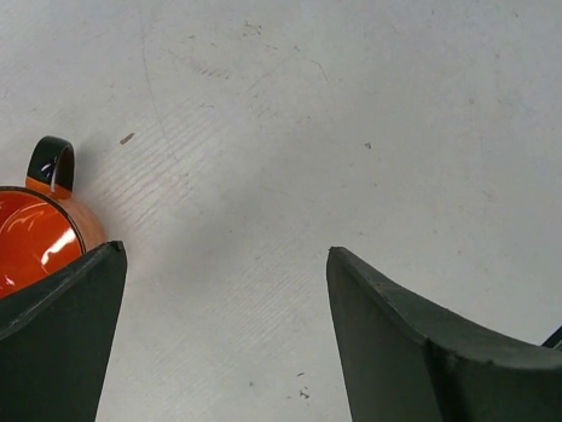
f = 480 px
> Would cropping away the right half of the photo leave the handle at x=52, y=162 in it?
A) no B) yes
B) yes
> If the frame stays fixed, which way must the picture move to put the mug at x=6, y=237 in the centre, left or right?
A) left B) right
B) right
> Suppose two grippers wait at opposite side edges of the image. Which one, left or right, has the shorter reach to the handle?
A) right B) left
B) left
> To move the mug toward the middle of the image, do I slide it right or left?
A) right B) left
A) right
